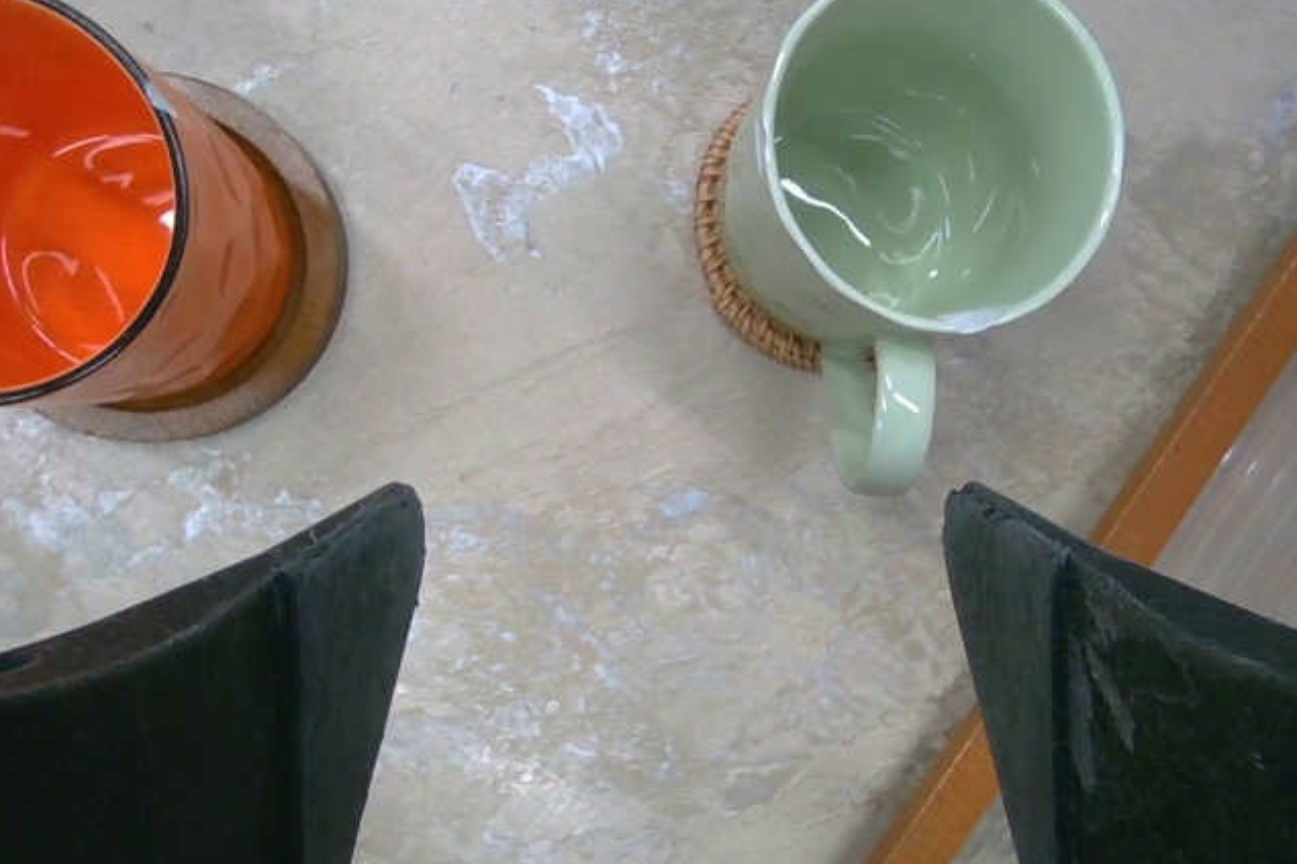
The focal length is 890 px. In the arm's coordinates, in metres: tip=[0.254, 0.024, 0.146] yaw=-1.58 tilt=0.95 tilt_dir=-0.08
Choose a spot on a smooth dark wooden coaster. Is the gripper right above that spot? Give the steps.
Smooth dark wooden coaster: pixel (203, 411)
Spot straight below the gripper: (643, 481)
Gap right in the picture ≈ -0.132 m
Gap up in the picture ≈ 0.022 m
Picture right, in the arm's axes = (cos(yaw), sin(yaw)) = (cos(-1.58), sin(-1.58)) = (-0.009, -1.000)
Picture up, in the arm's axes = (-sin(yaw), cos(yaw)) = (1.000, -0.009)
Move = gap right × picture right + gap up × picture up = -0.132 × (-0.009, -1.000) + 0.022 × (1.000, -0.009) = (0.023, 0.132) m
New position = tip + move = (0.254, 0.024) + (0.023, 0.132) = (0.277, 0.156) m
Length of the move = √(0.023² + 0.132²) = 0.134 m
Lined up (within 0.02 m)? 0.134 ≥ 0.02, so no
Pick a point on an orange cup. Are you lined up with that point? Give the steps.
Orange cup: pixel (54, 227)
Spot straight below the gripper: (643, 481)
Gap right in the picture ≈ -0.169 m
Gap up in the picture ≈ 0.072 m
Picture right, in the arm's axes = (cos(yaw), sin(yaw)) = (cos(-1.58), sin(-1.58)) = (-0.009, -1.000)
Picture up, in the arm's axes = (-sin(yaw), cos(yaw)) = (1.000, -0.009)
Move = gap right × picture right + gap up × picture up = -0.169 × (-0.009, -1.000) + 0.072 × (1.000, -0.009) = (0.074, 0.168) m
New position = tip + move = (0.254, 0.024) + (0.074, 0.168) = (0.328, 0.192) m
Length of the move = √(0.074² + 0.168²) = 0.184 m
Lined up (within 0.02 m)? 0.184 ≥ 0.02, so no
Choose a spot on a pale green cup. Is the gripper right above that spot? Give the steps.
Pale green cup: pixel (926, 152)
Spot straight below the gripper: (643, 481)
Gap right in the picture ≈ 0.087 m
Gap up in the picture ≈ 0.104 m
Picture right, in the arm's axes = (cos(yaw), sin(yaw)) = (cos(-1.58), sin(-1.58)) = (-0.009, -1.000)
Picture up, in the arm's axes = (-sin(yaw), cos(yaw)) = (1.000, -0.009)
Move = gap right × picture right + gap up × picture up = 0.087 × (-0.009, -1.000) + 0.104 × (1.000, -0.009) = (0.103, -0.088) m
New position = tip + move = (0.254, 0.024) + (0.103, -0.088) = (0.357, -0.064) m
Length of the move = √(0.103² + (-0.088)²) = 0.135 m
Lined up (within 0.02 m)? 0.135 ≥ 0.02, so no
